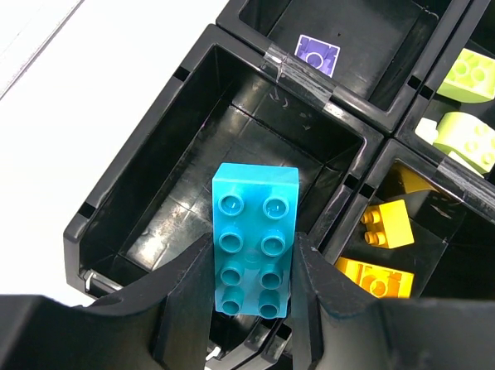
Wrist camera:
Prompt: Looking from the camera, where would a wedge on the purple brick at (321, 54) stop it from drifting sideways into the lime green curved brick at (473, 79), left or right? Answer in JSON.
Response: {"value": "right"}

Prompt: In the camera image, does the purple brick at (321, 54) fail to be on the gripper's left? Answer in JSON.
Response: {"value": "yes"}

